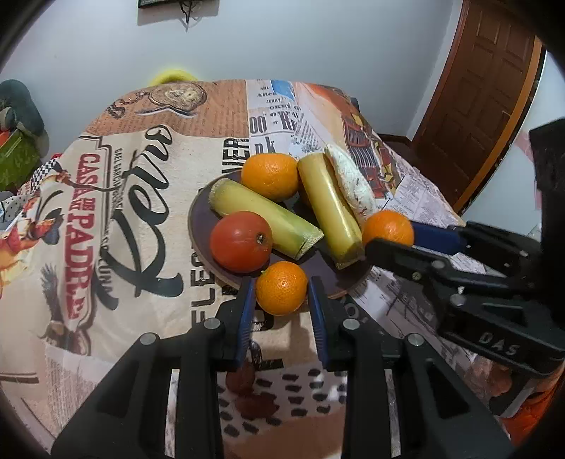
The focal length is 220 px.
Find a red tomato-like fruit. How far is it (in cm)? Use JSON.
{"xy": [242, 238], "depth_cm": 14.9}
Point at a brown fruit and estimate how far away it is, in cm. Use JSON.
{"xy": [240, 381], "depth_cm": 12.0}
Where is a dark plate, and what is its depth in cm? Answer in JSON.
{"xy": [316, 262], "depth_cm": 20.3}
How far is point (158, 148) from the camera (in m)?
0.254
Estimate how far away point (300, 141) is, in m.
0.350
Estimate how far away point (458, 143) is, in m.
1.324
